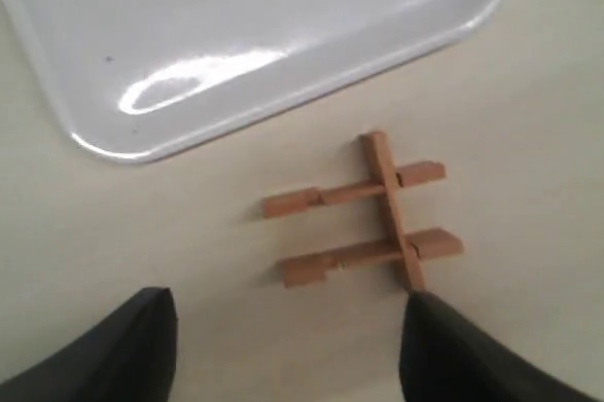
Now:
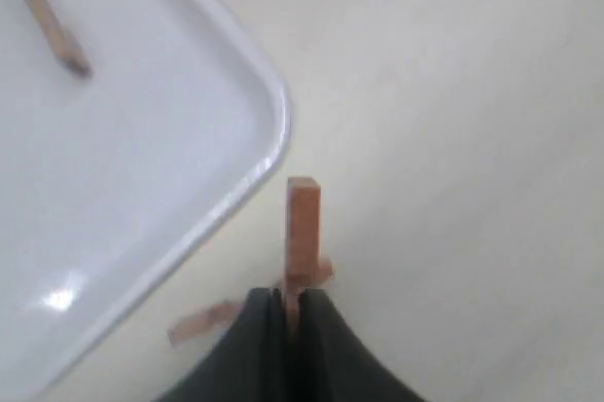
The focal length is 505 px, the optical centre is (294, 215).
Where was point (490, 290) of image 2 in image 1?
[591, 245]
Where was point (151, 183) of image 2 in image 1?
[324, 17]
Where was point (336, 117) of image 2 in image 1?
[531, 23]
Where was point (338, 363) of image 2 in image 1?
on the gripper
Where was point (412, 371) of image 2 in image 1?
[488, 292]
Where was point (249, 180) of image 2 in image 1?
[422, 52]
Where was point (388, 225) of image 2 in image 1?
[530, 150]
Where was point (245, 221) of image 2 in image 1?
[397, 93]
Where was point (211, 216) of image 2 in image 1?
[369, 74]
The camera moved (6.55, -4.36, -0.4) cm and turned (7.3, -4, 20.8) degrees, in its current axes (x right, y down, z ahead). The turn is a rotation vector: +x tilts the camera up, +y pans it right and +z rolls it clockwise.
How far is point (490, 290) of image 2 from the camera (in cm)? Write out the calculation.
Same point in image 1: (591, 245)
Lens distortion: small
With the camera's turn undone = (591, 245) rotated by (-7.3, 4, -20.8) degrees = (643, 192)
Parallax in x = 643 − 490 = 153 px
Pixels from centre = 643 − 294 = 349 px
Depth = (focal length × move right − pixels from centre × move ahead) / parallax = (505 × 6.55 − 349 × (-0.4)) / 153 = (3307.75 − (-139.6)) / 153 = 3447.35 / 153 = 22.5 cm
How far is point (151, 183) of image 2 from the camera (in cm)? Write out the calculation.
Same point in image 1: (324, 17)
Lens distortion: small
With the camera's turn undone = (324, 17) rotated by (-7.3, 4, -20.8) degrees = (298, 82)
Parallax in x = 298 − 151 = 147 px
Pixels from centre = 298 − 294 = 4 px
Depth = (focal length × move right − pixels from centre × move ahead) / parallax = (505 × 6.55 − 4 × (-0.4)) / 147 = (3307.75 − (-1.6)) / 147 = 3309.35 / 147 = 22.5 cm
